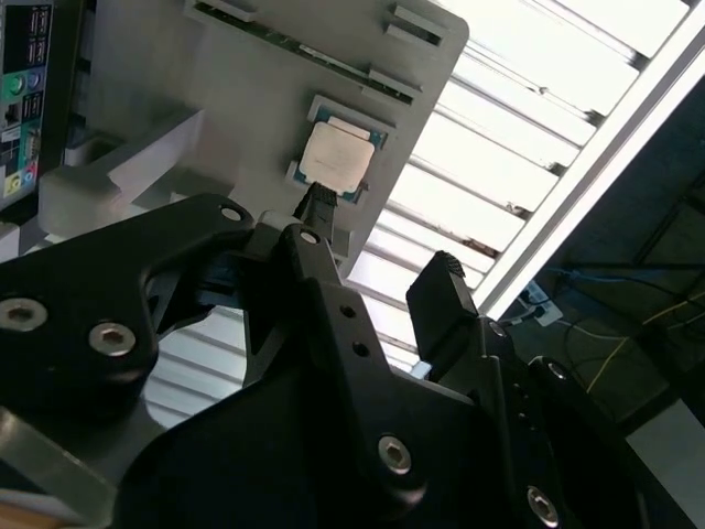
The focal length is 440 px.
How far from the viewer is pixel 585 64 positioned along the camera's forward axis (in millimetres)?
276

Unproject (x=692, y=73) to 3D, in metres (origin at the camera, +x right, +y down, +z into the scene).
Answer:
(0.216, -0.119, 0.274)

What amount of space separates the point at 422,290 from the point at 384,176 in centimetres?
17.3

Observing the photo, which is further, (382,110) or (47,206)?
(382,110)

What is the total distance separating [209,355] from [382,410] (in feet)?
1.268

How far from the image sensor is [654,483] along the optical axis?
89mm

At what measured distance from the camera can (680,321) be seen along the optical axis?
1330 millimetres

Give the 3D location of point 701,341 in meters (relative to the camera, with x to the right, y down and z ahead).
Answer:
(1.117, 0.254, 1.375)

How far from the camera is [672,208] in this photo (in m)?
1.156

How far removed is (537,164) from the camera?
312mm

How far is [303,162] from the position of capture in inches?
11.64

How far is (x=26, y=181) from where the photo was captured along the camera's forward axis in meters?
0.303

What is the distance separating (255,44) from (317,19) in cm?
4.3

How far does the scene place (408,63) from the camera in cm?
27.3

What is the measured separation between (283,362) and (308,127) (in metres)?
0.234

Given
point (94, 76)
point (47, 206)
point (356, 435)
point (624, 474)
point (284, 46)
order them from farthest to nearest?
point (94, 76) → point (284, 46) → point (47, 206) → point (624, 474) → point (356, 435)

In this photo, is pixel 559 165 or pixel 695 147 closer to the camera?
pixel 559 165

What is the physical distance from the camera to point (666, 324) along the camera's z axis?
1341 millimetres

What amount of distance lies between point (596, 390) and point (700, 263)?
0.577 meters

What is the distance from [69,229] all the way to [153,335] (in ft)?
0.495

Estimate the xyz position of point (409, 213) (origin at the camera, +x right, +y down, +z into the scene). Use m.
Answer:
(0.045, -0.037, 0.335)

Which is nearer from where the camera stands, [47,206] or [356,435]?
[356,435]

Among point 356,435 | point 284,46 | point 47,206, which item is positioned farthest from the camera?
point 284,46
